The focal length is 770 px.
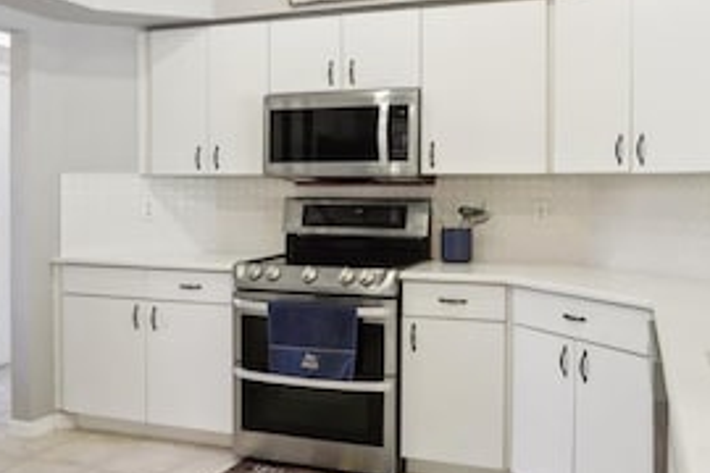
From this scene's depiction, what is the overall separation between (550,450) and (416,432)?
0.60 meters

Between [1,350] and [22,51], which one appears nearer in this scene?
[22,51]

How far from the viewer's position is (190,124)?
4.12 metres

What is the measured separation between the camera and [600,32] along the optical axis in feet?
10.7

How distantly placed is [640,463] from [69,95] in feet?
10.7

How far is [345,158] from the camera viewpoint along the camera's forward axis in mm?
3748

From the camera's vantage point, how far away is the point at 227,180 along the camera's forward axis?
4.40m

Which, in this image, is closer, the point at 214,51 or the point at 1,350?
the point at 214,51

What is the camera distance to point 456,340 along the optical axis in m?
3.43

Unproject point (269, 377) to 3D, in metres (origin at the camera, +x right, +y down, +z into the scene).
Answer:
(-0.41, 0.65, 3.63)

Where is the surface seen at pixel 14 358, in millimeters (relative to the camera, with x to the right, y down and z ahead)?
(-1838, 650, 4044)

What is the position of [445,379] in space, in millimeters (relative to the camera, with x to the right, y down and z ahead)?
(385, 619, 3459)

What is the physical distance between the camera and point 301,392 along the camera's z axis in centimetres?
360

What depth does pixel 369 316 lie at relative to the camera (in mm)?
3469

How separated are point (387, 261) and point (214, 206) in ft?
3.90

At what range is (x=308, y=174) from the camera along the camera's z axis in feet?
12.5

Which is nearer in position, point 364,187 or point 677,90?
point 677,90

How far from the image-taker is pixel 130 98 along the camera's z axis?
424 cm

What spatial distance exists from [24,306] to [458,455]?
2330 mm

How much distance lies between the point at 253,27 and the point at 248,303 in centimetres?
146

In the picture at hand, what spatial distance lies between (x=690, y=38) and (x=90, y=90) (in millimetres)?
2997

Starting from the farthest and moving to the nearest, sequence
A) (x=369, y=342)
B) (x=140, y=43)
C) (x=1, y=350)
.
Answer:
(x=1, y=350) → (x=140, y=43) → (x=369, y=342)

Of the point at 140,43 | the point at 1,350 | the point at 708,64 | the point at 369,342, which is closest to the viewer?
the point at 708,64
